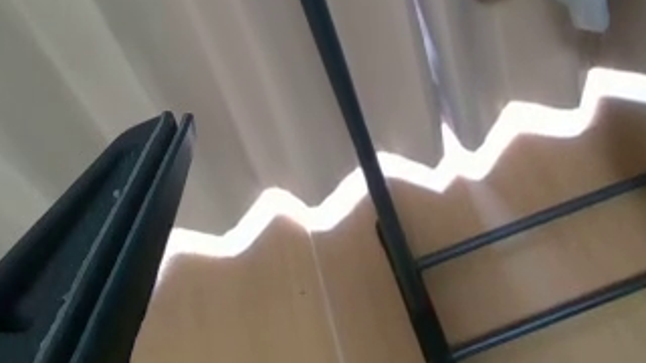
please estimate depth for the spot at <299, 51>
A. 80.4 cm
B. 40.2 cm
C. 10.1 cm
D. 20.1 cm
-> A
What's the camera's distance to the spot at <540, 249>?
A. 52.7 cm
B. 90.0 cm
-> B
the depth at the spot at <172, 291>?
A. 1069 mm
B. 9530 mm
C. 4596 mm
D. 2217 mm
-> A
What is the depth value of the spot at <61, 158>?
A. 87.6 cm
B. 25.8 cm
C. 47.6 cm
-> A
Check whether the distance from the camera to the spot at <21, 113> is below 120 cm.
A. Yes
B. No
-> A
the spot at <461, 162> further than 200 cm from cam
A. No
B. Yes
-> A
